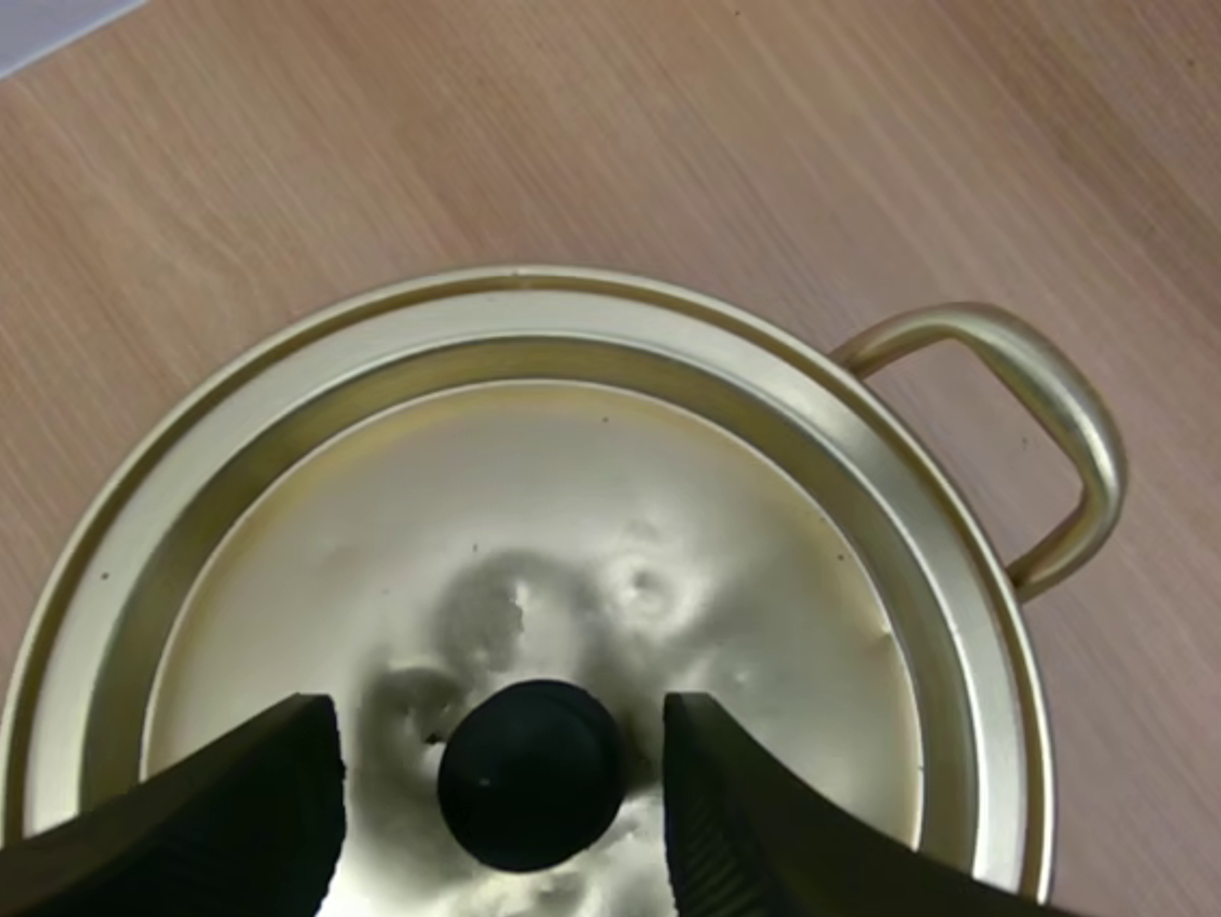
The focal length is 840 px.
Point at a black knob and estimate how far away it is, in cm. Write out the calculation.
Location: (529, 782)
Edges: (493, 697), (571, 854)
Size in the image = √((571 - 493)² + (854 - 697)²) = 175 px
Real size ≈ 2.5 cm
Distance = focal length × real size / size in the image = 840 × 2.5 / 175 = 12.0 cm
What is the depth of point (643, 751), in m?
0.139
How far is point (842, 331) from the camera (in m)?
0.230
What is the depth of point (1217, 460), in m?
0.228
